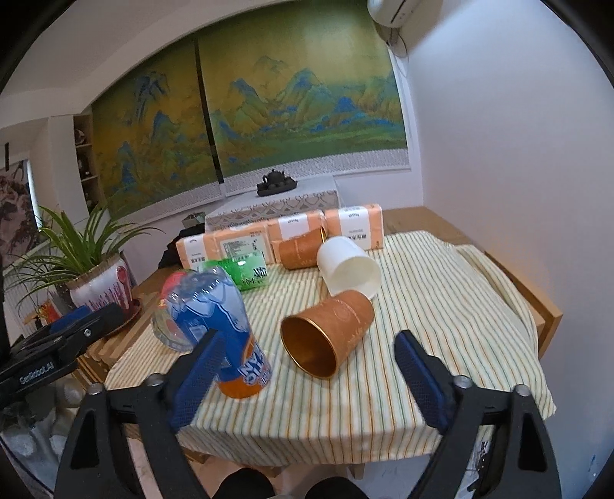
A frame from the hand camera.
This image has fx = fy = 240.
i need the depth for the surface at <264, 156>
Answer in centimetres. 167.7
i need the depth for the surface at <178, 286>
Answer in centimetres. 18.6
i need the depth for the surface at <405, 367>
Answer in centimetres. 9.4
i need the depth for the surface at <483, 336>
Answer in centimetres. 20.8
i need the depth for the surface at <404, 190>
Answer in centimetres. 171.3
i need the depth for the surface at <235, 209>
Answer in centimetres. 116.8
